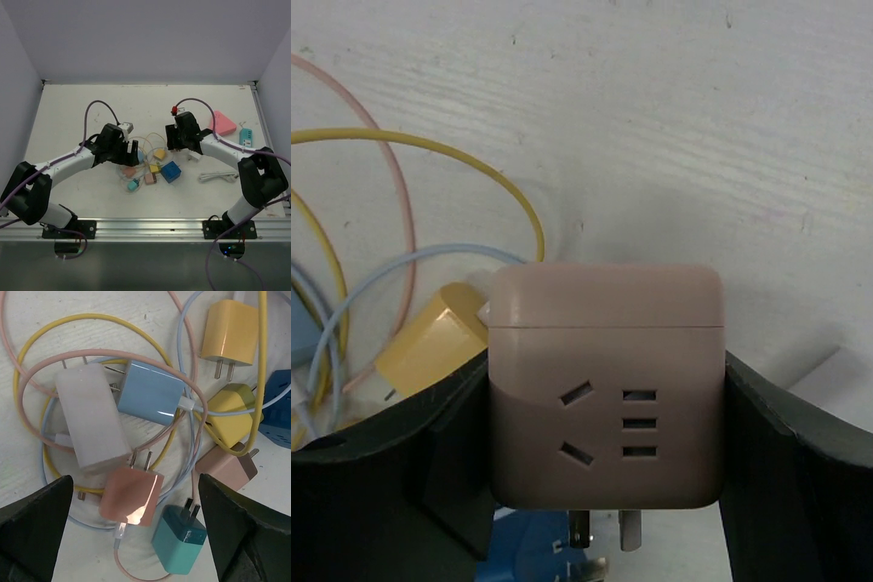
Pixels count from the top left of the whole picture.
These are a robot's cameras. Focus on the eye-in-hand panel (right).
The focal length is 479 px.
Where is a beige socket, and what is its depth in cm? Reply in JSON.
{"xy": [606, 350], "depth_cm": 10.8}
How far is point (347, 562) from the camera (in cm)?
6.2
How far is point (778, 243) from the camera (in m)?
0.188
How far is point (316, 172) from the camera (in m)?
0.199
